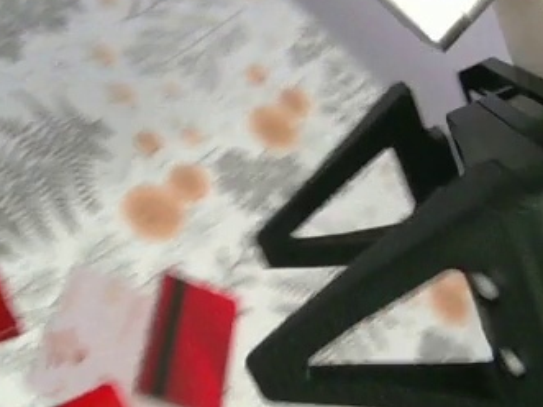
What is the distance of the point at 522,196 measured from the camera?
0.486 ft

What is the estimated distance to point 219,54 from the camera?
1.927 feet

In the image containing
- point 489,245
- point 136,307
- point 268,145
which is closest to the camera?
point 489,245

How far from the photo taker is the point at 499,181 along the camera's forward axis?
154mm

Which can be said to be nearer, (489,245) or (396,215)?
(489,245)

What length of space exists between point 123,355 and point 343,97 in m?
0.333

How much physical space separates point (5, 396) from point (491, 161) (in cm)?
29.0

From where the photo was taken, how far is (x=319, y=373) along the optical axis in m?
0.180

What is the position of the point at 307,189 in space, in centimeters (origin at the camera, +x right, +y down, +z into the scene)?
(1.2, -0.5, 25.5)

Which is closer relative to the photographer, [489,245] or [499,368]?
[489,245]

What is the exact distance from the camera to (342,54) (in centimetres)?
67.6

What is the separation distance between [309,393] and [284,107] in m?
0.433

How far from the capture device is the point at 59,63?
0.497 meters

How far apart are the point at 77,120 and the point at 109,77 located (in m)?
0.051

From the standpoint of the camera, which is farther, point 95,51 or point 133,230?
point 95,51

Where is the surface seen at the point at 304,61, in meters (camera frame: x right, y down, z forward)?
(0.027, -0.123, 0.638)

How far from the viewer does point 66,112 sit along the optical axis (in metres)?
0.476

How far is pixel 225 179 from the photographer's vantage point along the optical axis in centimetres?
51.6

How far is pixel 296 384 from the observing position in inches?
7.06

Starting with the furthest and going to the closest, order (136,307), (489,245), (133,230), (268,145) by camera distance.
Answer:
1. (268,145)
2. (133,230)
3. (136,307)
4. (489,245)

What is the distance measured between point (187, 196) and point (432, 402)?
0.336 metres

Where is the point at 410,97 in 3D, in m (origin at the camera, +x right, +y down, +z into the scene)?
(0.046, -0.035, 0.247)

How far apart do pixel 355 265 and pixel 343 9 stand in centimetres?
57.1
